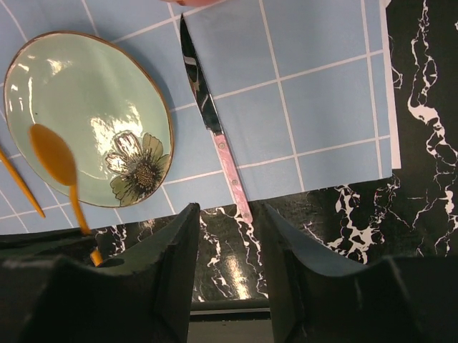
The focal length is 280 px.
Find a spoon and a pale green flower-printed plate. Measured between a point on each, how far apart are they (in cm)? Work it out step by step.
Spoon: at (53, 151), depth ~ 17.7 cm
Pale green flower-printed plate: at (72, 83), depth ~ 30.1 cm
Gap across the image ~ 10.3 cm
Depth gap = 30.1 - 17.7 = 12.4 cm
Straight-line distance = sqrt(gap across the image**2 + depth gap**2) = sqrt(10.3**2 + 12.4**2) = 16.1 cm
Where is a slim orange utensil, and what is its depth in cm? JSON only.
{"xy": [13, 171], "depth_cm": 37.0}
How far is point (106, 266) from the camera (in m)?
0.07
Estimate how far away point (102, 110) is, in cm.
31.0
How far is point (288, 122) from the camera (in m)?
0.29
